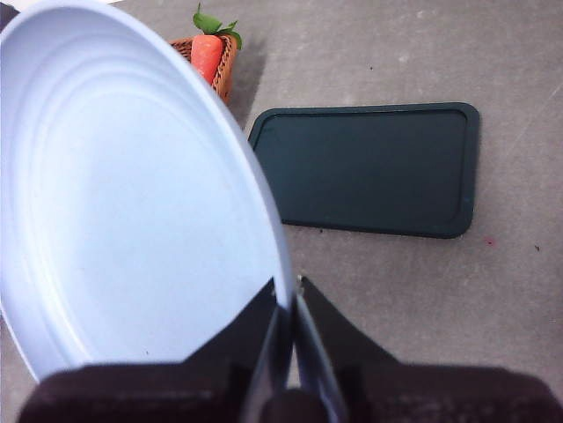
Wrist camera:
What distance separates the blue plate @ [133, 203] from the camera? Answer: About 18 cm.
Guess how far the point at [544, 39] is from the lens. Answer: About 46 cm.
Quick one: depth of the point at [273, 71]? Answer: About 58 cm.
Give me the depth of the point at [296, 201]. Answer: About 45 cm.
